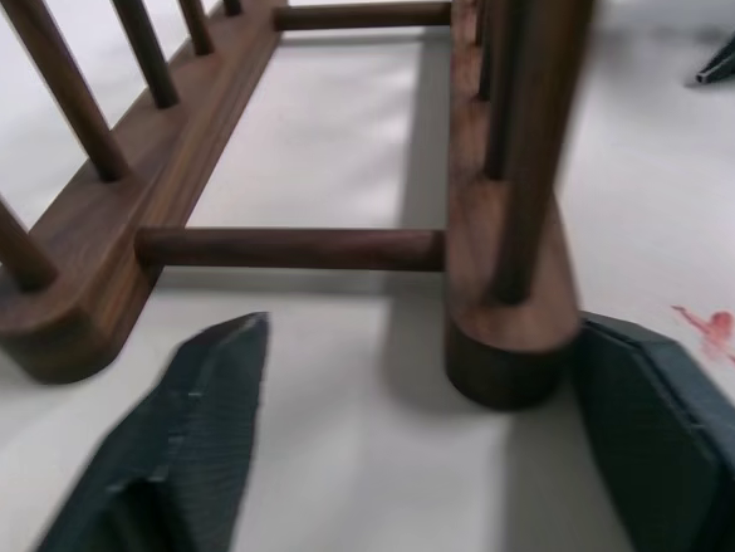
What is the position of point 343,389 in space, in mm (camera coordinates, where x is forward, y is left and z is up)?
(102, 5, -23)

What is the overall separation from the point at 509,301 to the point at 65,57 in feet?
0.346

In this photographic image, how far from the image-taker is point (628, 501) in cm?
7.6

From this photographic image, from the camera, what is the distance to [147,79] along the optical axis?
0.481ft

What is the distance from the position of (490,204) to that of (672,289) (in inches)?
1.90

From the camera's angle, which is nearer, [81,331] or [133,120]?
[81,331]

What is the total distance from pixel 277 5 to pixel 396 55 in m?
0.061

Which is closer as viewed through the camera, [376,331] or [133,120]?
[376,331]

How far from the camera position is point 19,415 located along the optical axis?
0.103 m

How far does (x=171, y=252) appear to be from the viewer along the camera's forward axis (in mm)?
118

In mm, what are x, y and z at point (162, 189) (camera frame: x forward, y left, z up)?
(130, 53, 22)

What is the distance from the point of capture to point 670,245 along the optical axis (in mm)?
123

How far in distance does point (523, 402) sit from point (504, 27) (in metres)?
0.068

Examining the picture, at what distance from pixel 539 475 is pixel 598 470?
0.010m

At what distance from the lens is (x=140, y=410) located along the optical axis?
67mm

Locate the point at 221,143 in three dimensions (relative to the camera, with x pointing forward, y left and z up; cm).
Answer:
(16.7, 4.8, 4.4)

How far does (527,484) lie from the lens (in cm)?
8.7

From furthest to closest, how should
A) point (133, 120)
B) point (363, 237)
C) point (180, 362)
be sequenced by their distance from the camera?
point (133, 120) → point (363, 237) → point (180, 362)

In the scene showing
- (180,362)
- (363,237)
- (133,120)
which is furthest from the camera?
(133,120)

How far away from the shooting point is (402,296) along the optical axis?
0.118m

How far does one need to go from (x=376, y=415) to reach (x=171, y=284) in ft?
0.211

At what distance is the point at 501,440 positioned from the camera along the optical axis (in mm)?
93

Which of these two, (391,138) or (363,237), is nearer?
(363,237)
